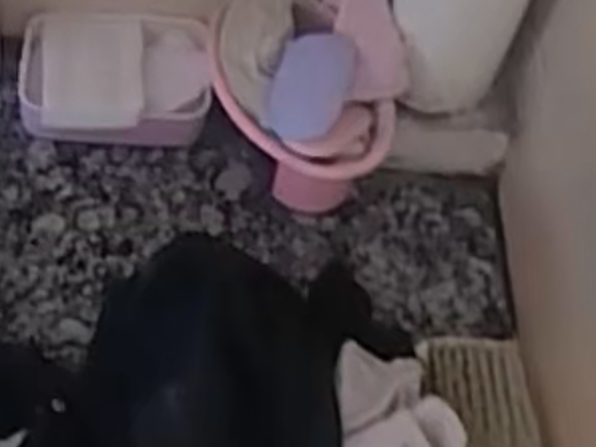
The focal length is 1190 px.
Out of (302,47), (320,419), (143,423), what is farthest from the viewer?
(302,47)

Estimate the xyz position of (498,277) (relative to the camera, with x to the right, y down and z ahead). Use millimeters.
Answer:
(124, 34, 789)

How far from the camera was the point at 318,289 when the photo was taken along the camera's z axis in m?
0.757

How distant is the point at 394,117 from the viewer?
2.511ft

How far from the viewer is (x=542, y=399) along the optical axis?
71.8 cm

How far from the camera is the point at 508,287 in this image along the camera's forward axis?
774 millimetres

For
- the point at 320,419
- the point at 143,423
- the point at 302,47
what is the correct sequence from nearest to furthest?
the point at 143,423
the point at 320,419
the point at 302,47

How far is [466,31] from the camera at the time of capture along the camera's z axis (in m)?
0.767

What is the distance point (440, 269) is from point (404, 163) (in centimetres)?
8.1

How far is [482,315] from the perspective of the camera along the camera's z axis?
2.514 feet

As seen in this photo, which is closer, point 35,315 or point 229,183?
point 35,315

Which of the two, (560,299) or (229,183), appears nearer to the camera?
(560,299)

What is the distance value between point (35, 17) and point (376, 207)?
26.5cm

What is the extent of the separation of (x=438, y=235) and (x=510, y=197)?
0.175ft

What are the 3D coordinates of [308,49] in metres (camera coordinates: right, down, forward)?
(0.005, -0.108, 0.750)

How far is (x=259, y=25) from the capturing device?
2.514ft

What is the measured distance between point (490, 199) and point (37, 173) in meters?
0.300

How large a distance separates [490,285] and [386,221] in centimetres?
7.6

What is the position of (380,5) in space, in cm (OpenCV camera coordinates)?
(4.9, -13.4, 75.5)

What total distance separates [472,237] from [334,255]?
90mm

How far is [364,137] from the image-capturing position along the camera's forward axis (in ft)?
2.472

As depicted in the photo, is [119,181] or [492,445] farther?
[119,181]

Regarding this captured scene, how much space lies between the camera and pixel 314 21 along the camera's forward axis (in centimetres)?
77.7
